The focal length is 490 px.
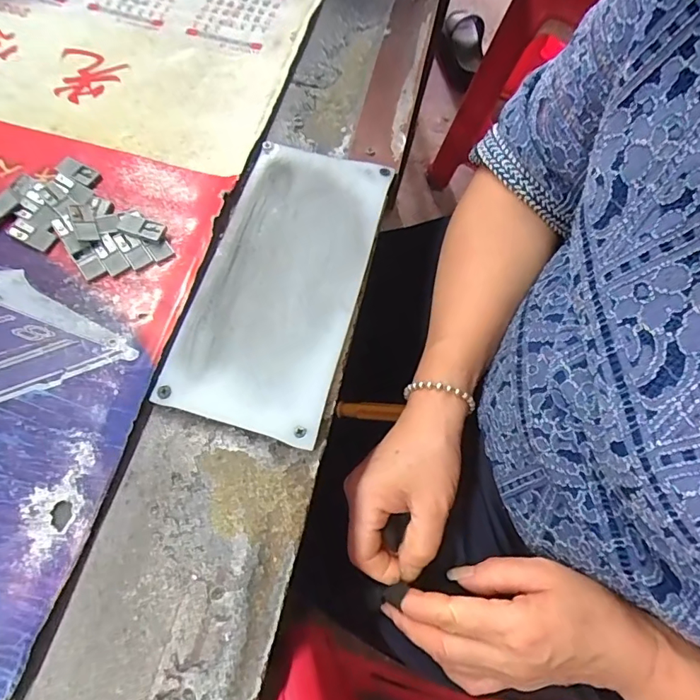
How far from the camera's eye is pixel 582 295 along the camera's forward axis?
0.855ft

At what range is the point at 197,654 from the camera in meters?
0.231

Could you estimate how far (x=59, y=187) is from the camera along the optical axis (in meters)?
0.317

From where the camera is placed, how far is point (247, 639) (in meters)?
0.235

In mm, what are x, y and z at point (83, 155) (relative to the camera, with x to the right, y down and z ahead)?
(-183, -133, 334)

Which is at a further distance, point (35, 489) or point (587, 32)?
point (587, 32)

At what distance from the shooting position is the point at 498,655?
283 mm

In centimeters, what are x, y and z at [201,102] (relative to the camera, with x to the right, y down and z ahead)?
(-11.2, -18.8, 36.8)

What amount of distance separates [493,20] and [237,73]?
1577mm

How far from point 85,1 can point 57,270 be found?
10.44 inches

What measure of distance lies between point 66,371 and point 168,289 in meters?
0.074

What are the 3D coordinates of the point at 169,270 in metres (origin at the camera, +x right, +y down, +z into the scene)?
(-0.113, -0.050, 0.304)

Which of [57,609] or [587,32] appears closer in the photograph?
[57,609]

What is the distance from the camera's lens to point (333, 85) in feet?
1.246

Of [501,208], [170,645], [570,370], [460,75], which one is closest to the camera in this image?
[170,645]

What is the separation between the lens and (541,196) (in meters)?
0.356

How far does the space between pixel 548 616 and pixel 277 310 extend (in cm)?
23.6

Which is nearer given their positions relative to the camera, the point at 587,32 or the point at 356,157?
the point at 587,32

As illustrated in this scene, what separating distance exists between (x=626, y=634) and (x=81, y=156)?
17.91 inches

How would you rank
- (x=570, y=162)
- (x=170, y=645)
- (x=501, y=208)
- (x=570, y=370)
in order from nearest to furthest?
(x=170, y=645) < (x=570, y=370) < (x=570, y=162) < (x=501, y=208)

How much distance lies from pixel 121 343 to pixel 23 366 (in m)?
0.054

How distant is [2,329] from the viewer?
0.284m

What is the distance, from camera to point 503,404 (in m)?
0.335
